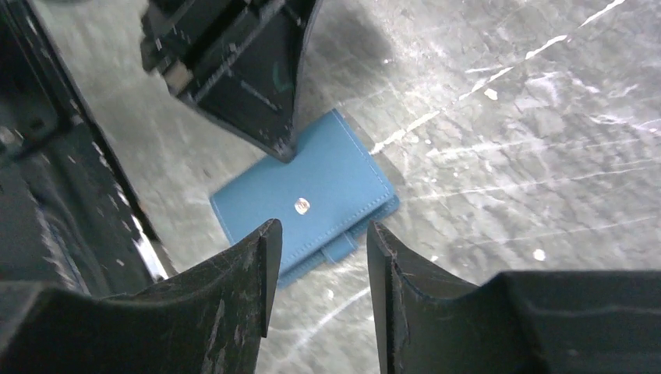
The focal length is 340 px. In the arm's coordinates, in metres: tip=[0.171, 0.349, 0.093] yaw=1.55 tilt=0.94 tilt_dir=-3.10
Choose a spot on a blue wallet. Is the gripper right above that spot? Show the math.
Blue wallet: at (324, 192)
Going straight down, the gripper lands at: (337, 221)
Gap right in the image ≈ -0.007 m
Gap up in the image ≈ 0.018 m
Image right, in the arm's axes = (cos(yaw), sin(yaw)) = (cos(1.55), sin(1.55)) = (0.021, 1.000)
Image up, in the arm's axes = (-sin(yaw), cos(yaw)) = (-1.000, 0.021)
Move = gap right × image right + gap up × image up = -0.007 × (0.021, 1.000) + 0.018 × (-1.000, 0.021) = (-0.018, -0.007) m
New position = tip + move = (0.171, 0.349) + (-0.018, -0.007) = (0.153, 0.342) m
Distance to move = √((-0.018)² + (-0.007)²) = 0.019 m
Lined up (within 0.02 m)? 0.019 < 0.02, so yes
